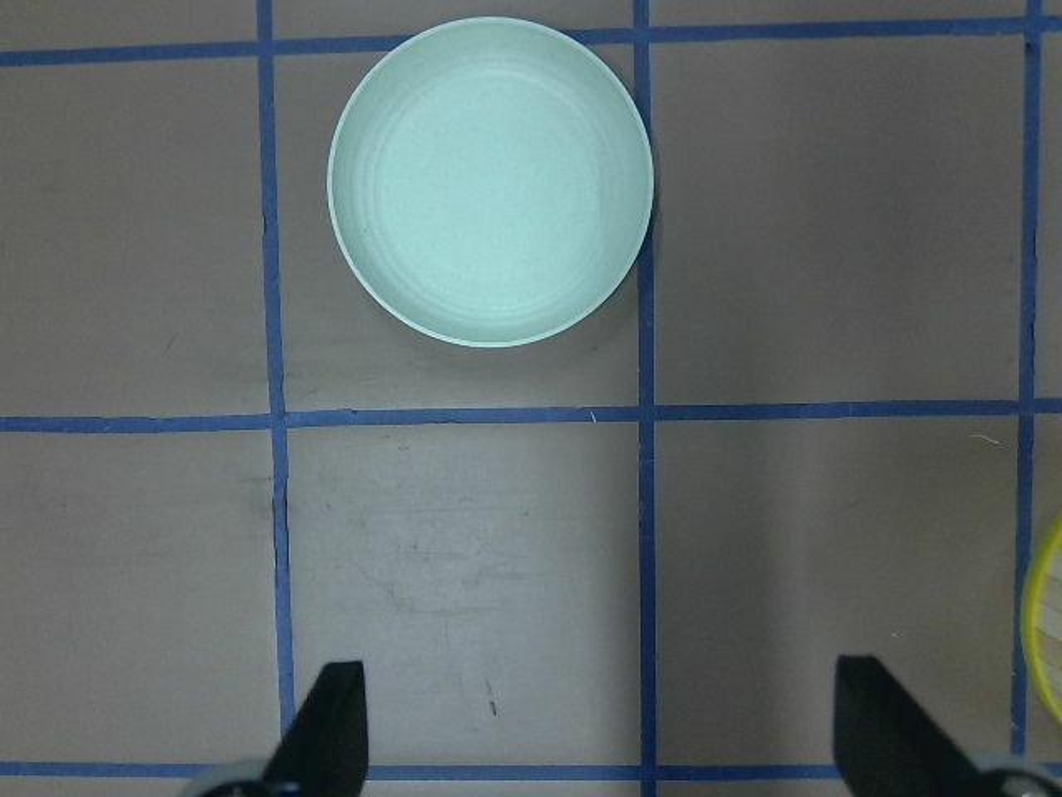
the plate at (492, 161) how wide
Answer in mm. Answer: About 198 mm, judging by the image.
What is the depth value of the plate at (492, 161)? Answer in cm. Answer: About 49.0 cm.
